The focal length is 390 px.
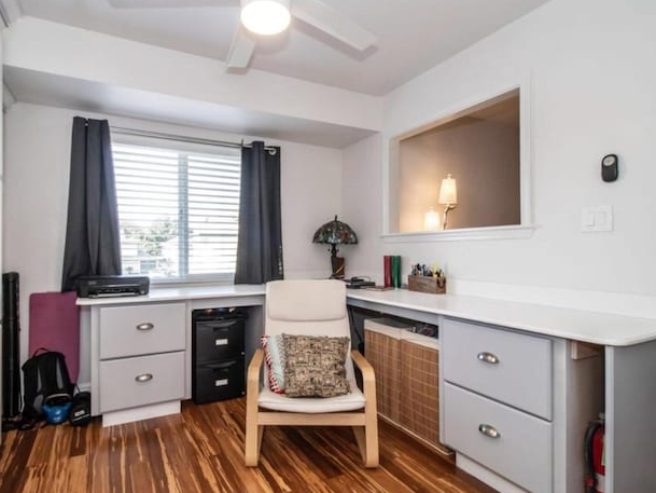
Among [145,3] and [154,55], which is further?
[154,55]

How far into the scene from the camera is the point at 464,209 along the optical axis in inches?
150

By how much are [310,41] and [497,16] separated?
1.09 metres

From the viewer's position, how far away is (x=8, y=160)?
269 cm

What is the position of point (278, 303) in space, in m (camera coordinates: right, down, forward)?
(-0.31, 0.36, 2.45)

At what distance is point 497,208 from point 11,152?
405 cm

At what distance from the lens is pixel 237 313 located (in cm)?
304

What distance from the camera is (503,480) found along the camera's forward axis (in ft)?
5.76

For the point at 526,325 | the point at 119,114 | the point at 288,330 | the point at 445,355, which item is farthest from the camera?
the point at 119,114

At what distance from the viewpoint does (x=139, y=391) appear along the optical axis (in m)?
2.53

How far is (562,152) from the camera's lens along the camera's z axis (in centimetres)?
202

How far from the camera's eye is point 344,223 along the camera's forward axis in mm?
3552

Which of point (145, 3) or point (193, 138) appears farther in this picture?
point (193, 138)

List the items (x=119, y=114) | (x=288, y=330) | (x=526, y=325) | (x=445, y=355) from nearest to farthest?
(x=526, y=325)
(x=445, y=355)
(x=288, y=330)
(x=119, y=114)

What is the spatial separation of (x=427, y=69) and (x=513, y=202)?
5.74 ft

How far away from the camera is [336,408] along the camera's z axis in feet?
6.32

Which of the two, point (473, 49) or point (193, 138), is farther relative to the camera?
point (193, 138)

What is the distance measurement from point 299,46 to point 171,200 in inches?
62.9

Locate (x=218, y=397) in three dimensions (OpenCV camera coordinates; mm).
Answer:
(-796, 1094, 2843)

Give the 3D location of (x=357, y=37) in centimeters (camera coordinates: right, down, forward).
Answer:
(13, -94, 177)

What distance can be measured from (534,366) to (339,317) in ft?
3.97

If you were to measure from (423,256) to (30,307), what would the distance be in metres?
2.80

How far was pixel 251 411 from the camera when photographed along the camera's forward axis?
1959mm
